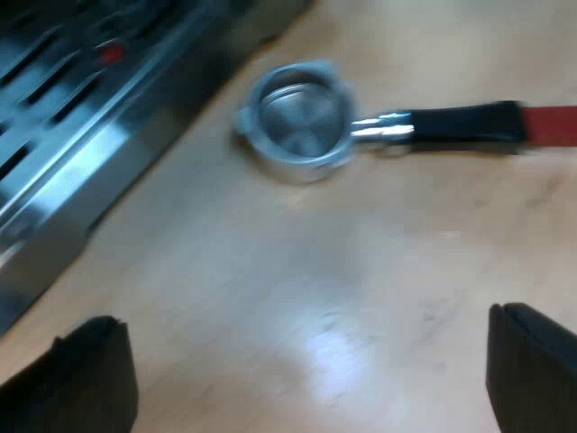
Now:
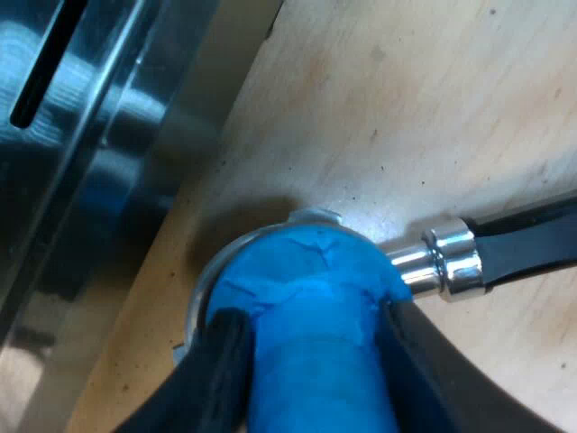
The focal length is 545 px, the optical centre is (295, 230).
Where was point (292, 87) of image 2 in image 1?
[323, 45]
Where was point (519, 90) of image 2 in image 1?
[441, 74]
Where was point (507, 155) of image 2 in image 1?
[430, 103]
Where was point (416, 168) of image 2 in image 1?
[380, 97]
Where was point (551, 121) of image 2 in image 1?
[456, 93]
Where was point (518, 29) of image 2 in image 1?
[445, 47]
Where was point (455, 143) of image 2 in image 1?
[403, 91]
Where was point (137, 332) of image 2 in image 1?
[210, 139]
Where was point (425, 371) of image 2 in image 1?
on the gripper
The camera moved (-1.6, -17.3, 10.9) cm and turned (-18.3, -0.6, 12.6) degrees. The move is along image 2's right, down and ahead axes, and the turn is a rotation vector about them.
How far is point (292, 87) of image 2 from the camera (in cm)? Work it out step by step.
Match in image 1: (323, 45)
Lens distortion: small
Without the rotation = (323, 45) rotated by (18.3, 0.6, -12.6) degrees = (264, -183)
Disparity in y = -183 - 87 = -270 px
Pixels from centre = -183 - 230 = -413 px
Depth = (focal length * move down - pixels from centre * move ahead) / disparity = (545 * (-17.3) - (-413) * 10.9) / (-270) = (-9428.5 - (-4501.7)) / (-270) = -4926.8 / (-270) = 18.2 cm
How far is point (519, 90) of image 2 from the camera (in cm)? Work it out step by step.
Match in image 1: (441, 74)
Lens distortion: small
Without the rotation = (441, 74) rotated by (18.3, 0.6, -12.6) degrees = (407, -177)
Disparity in y = -177 - 90 = -267 px
Pixels from centre = -177 - 230 = -407 px
Depth = (focal length * move down - pixels from centre * move ahead) / disparity = (545 * (-17.3) - (-407) * 10.9) / (-267) = (-9428.5 - (-4436.3)) / (-267) = -4992.2 / (-267) = 18.7 cm
